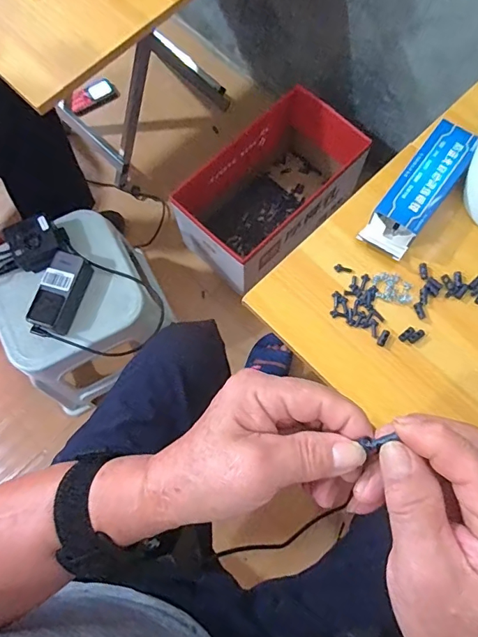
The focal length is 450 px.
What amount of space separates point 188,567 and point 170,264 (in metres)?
0.771

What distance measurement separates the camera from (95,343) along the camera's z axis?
30.43 inches

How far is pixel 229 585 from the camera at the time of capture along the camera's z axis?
447 mm

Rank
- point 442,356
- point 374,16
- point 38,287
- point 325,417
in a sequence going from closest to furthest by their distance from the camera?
point 325,417 → point 442,356 → point 38,287 → point 374,16

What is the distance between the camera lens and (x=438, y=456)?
7.89 inches

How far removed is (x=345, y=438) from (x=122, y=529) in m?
0.136

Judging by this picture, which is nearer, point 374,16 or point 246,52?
point 374,16

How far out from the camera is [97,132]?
1260 mm

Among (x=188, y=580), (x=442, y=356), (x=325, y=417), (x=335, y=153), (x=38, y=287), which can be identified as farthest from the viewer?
(x=335, y=153)

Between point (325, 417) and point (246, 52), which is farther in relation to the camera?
point (246, 52)

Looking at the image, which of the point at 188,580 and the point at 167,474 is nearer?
the point at 167,474

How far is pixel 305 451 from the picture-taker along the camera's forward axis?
23.0 cm

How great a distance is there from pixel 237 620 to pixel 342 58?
1.024m

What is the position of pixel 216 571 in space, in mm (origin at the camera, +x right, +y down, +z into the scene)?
(-23, 262, 456)

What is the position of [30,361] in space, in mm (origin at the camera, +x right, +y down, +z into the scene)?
(-355, 75, 768)

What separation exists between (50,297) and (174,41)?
30.35 inches

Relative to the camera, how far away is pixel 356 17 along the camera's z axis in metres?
0.864

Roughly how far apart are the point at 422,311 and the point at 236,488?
14.25 inches

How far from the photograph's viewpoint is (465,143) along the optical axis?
53.3cm

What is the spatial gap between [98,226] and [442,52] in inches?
26.38

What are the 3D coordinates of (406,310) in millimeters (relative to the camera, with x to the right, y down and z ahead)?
(189, -8, 505)

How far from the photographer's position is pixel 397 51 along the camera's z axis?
2.787 ft

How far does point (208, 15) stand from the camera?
1.196 meters
